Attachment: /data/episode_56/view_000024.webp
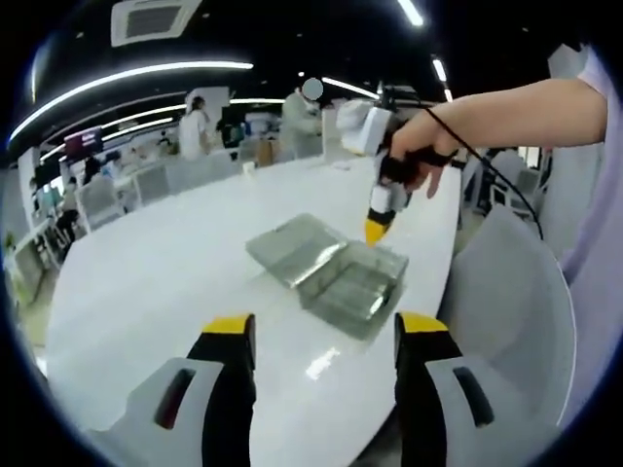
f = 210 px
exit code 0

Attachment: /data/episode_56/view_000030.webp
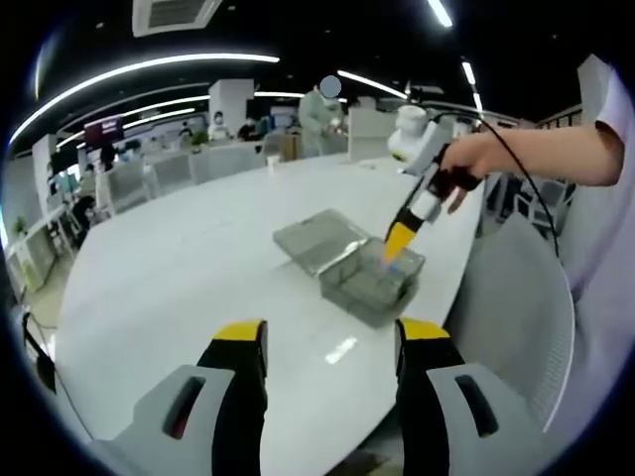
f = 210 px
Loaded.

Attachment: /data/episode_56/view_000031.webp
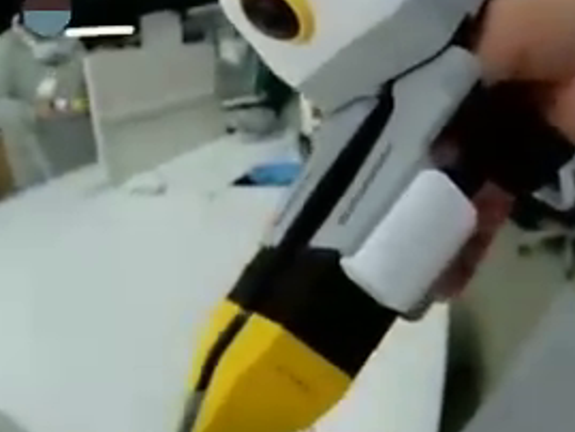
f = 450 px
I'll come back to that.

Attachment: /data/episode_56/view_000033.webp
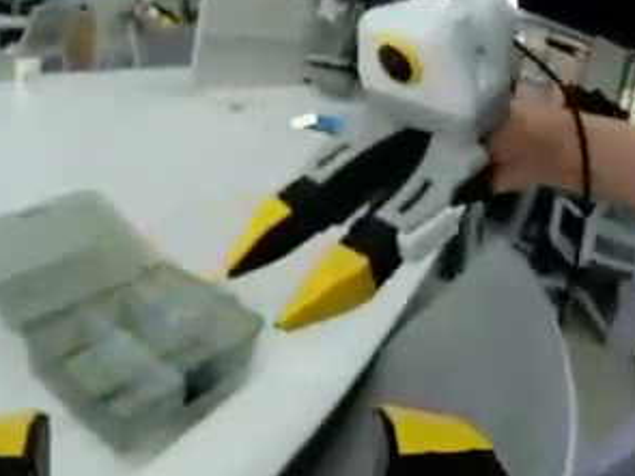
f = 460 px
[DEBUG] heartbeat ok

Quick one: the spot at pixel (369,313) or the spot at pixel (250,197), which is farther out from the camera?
The spot at pixel (250,197).

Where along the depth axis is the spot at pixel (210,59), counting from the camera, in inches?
50.7 inches.

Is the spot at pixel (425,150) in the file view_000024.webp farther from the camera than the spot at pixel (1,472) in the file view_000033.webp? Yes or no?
Yes.

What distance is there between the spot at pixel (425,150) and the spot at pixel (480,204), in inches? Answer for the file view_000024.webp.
115.9 inches.

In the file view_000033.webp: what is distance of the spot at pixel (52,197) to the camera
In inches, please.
21.2 inches.

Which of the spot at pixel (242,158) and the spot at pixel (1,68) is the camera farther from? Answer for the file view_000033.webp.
The spot at pixel (1,68).

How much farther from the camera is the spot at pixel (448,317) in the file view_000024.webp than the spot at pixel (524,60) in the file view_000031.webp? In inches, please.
6.1 inches.

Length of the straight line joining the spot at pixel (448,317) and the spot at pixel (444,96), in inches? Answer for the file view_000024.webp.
233.5 inches.

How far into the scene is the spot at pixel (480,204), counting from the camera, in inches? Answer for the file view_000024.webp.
88.3 inches.

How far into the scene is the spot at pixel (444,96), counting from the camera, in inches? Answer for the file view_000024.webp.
153.9 inches.

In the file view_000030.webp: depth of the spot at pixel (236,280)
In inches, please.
14.5 inches.

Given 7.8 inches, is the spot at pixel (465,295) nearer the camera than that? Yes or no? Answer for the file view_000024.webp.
No.

